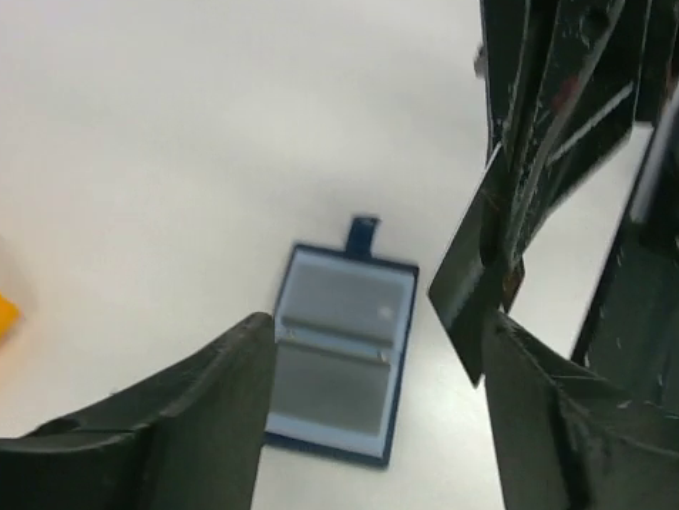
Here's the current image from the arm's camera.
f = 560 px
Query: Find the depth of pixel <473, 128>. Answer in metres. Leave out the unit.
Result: 0.524
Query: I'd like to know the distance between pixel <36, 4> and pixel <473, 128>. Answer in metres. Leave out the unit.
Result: 0.451
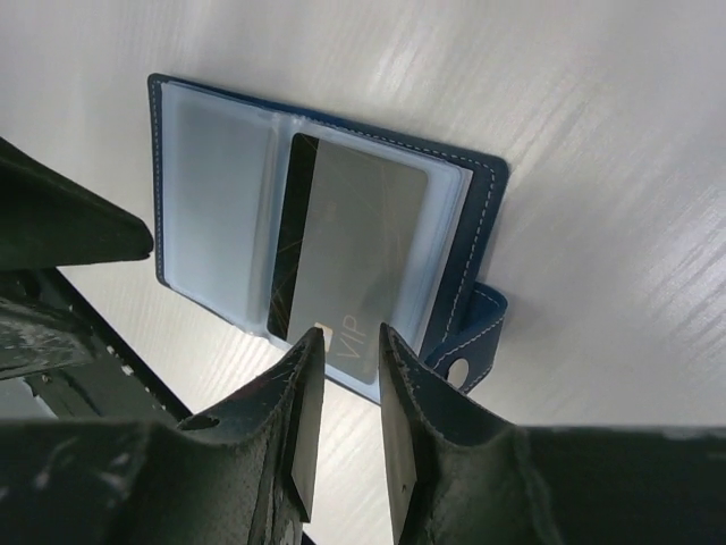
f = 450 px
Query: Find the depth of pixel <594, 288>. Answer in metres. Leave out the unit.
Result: 0.130
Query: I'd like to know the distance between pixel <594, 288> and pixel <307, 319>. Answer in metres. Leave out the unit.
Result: 0.106
